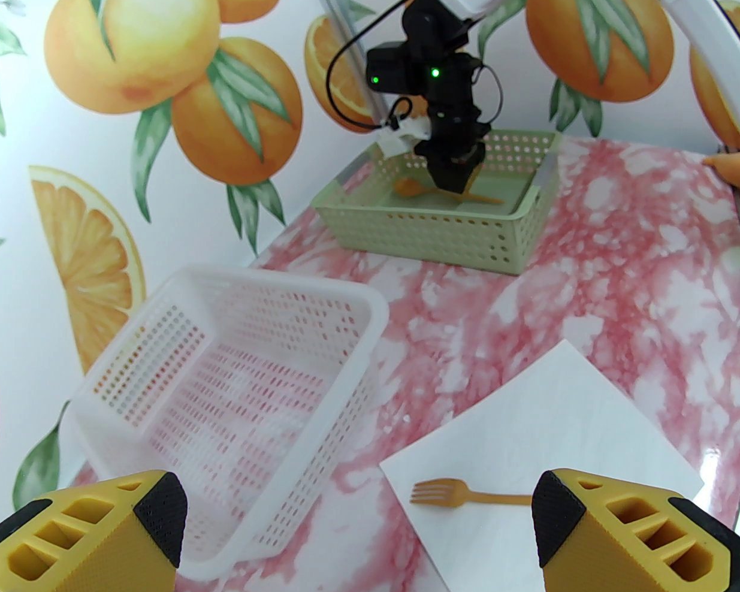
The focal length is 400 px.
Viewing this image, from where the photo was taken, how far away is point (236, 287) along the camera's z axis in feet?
1.425

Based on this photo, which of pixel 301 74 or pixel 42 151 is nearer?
pixel 42 151

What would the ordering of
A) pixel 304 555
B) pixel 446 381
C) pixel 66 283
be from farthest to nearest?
pixel 66 283
pixel 446 381
pixel 304 555

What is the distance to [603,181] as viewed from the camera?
47.8cm

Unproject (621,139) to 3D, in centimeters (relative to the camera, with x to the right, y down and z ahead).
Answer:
(46.2, -28.7, 58.5)

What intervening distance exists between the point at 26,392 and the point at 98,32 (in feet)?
1.739

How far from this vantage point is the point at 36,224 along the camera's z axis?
386 mm

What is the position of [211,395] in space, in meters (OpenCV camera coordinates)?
(-0.190, 0.119, 0.449)

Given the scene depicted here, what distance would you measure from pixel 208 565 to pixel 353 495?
146mm

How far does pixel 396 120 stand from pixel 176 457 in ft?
1.650

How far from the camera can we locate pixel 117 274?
1.635 feet

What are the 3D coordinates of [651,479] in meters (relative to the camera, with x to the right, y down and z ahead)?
(0.213, 0.136, 0.219)

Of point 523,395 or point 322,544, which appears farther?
point 523,395

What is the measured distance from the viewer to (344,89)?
0.767 metres

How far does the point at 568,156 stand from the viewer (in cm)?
55.4

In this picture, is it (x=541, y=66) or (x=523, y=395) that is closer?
(x=523, y=395)

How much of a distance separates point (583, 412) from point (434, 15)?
393mm

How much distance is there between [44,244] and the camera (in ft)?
1.312

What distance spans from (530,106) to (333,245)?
46.4 cm

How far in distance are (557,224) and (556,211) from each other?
0.094 feet

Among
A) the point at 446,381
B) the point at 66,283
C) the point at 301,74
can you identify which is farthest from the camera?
the point at 301,74

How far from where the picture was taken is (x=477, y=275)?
0.443 metres

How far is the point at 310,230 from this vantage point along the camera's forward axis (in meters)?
0.653
